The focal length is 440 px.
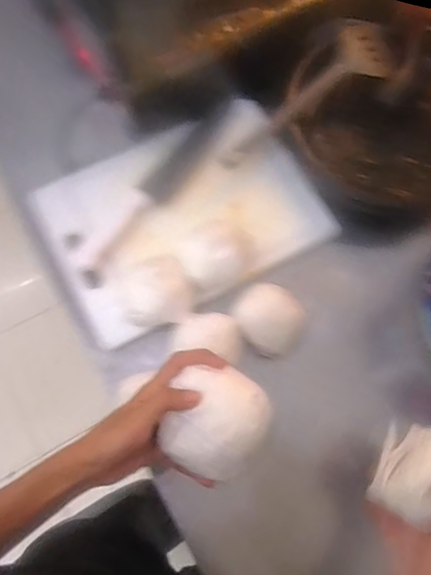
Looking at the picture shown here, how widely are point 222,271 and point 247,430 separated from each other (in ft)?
0.786

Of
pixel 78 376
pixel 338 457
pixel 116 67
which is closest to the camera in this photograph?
pixel 116 67

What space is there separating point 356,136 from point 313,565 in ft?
1.828

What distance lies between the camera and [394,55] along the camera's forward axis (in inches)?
22.74

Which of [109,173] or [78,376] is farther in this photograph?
[78,376]

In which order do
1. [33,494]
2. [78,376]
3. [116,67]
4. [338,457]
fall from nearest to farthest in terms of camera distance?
[33,494] < [116,67] < [338,457] < [78,376]

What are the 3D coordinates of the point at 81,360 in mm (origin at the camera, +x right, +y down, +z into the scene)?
(-430, 236, 1408)

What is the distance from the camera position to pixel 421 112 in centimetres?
59.3

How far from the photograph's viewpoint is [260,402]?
355mm

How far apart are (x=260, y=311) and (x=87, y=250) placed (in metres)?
0.229

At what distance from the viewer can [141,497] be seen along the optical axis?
673 mm

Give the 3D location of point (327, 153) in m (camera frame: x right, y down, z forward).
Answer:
(0.151, -0.180, 0.591)

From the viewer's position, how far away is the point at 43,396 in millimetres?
1365

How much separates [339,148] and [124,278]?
0.340m

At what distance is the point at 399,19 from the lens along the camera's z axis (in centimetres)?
56.4

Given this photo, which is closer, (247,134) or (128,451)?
(128,451)

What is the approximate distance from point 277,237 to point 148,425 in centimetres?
32.2

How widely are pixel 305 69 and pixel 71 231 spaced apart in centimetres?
38.4

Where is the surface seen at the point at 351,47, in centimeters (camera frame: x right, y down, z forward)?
(17.9, -31.6, 57.6)

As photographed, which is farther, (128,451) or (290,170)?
(290,170)

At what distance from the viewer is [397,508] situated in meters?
0.386

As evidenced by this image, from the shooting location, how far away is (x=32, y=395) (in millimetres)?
1363

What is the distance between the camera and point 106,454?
1.155 ft
